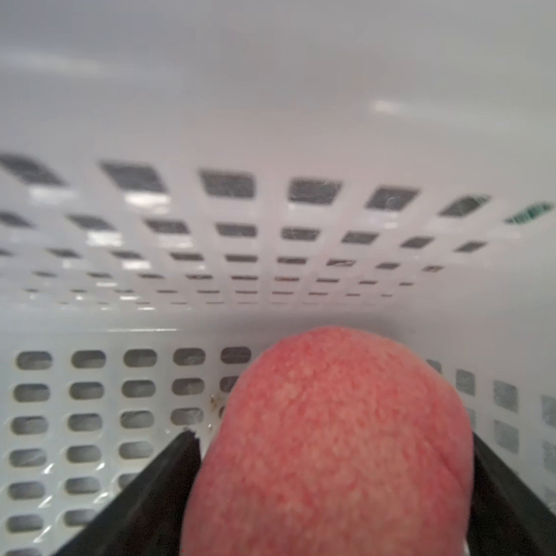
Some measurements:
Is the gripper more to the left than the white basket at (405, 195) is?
yes
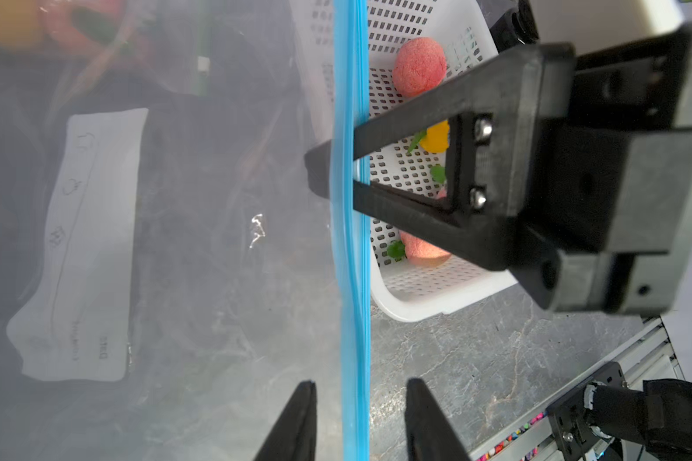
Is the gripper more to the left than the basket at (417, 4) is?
yes
